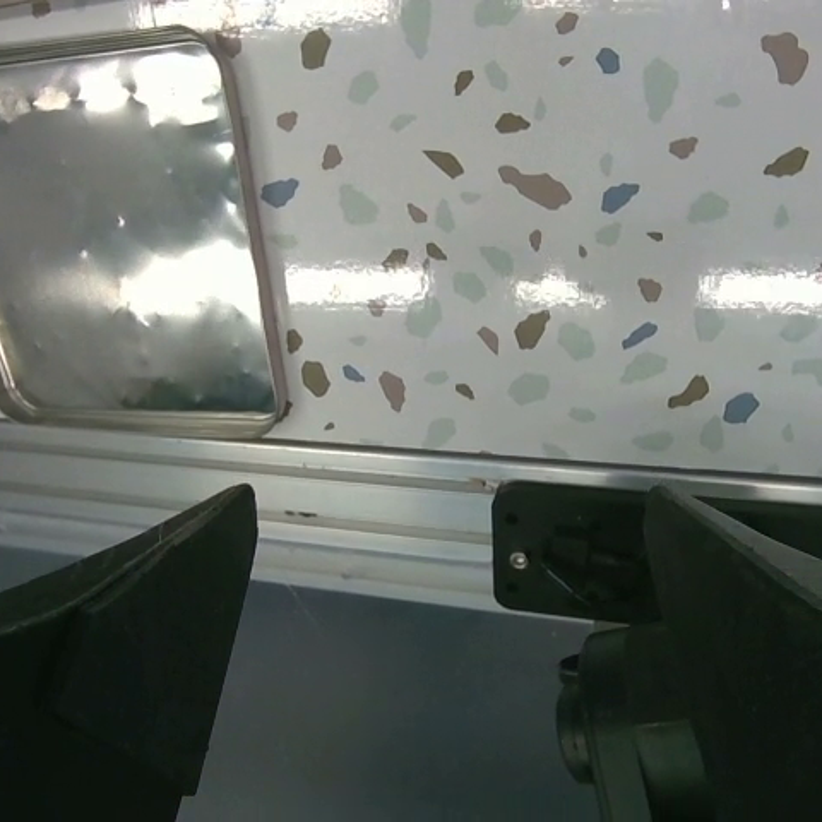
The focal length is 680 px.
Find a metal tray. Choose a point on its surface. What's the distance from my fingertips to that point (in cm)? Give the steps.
Where the fingertips would meet: pixel (449, 502), depth: about 14.9 cm
Metal tray: pixel (83, 175), depth: about 32.2 cm
Ahead = object depth - fingertip depth = 32.2 - 14.9 = 17.3 cm
Right of the fingertips: about -17.8 cm
Down from the fingertips: about -13.7 cm
Distance = sqrt(ahead^2 + right^2 + down^2) = sqrt(17.3^2 + (-17.8)^2 + (-13.7)^2) = 28.4 cm
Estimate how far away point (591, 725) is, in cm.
20.2
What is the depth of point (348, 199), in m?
0.295
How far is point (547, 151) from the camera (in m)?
0.267
